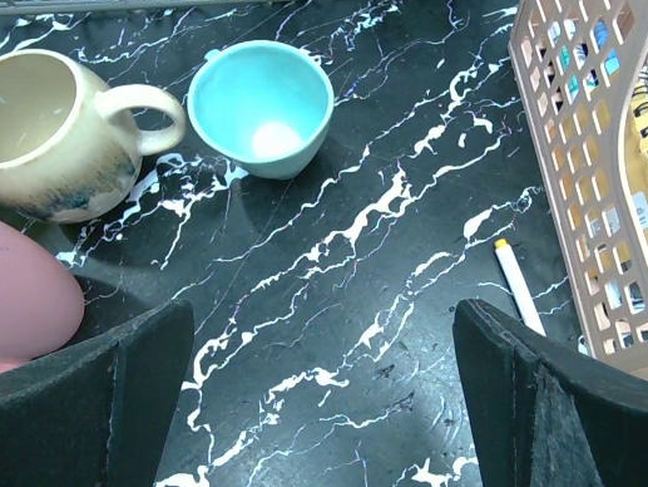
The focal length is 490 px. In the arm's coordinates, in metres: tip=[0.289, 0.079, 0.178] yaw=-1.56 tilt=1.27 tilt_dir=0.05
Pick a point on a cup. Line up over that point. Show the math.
Cup: at (30, 116)
Going straight down, the gripper lands at: (360, 380)
Gap right in the image ≈ -0.217 m
Gap up in the image ≈ 0.170 m
Image right, in the arm's axes = (cos(yaw), sin(yaw)) = (cos(-1.56), sin(-1.56)) = (0.011, -1.000)
Image up, in the arm's axes = (-sin(yaw), cos(yaw)) = (1.000, 0.011)
Move = gap right × image right + gap up × image up = -0.217 × (0.011, -1.000) + 0.170 × (1.000, 0.011) = (0.168, 0.219) m
Goal = tip + move = (0.289, 0.079) + (0.168, 0.219) = (0.457, 0.298) m
Distance to move = √(0.168² + 0.219²) = 0.276 m
Lined up to begin with (within 0.02 m)? 0.276 ≥ 0.02, so no
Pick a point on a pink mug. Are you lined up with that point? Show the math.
Pink mug: at (16, 304)
Going straight down, the gripper lands at: (360, 380)
Gap right in the image ≈ -0.179 m
Gap up in the image ≈ 0.033 m
Image right, in the arm's axes = (cos(yaw), sin(yaw)) = (cos(-1.56), sin(-1.56)) = (0.011, -1.000)
Image up, in the arm's axes = (-sin(yaw), cos(yaw)) = (1.000, 0.011)
Move = gap right × image right + gap up × image up = -0.179 × (0.011, -1.000) + 0.033 × (1.000, 0.011) = (0.031, 0.179) m
Goal = tip + move = (0.289, 0.079) + (0.031, 0.179) = (0.320, 0.258) m
Distance to move = √(0.031² + 0.179²) = 0.182 m
Lined up (within 0.02 m)? 0.182 ≥ 0.02, so no
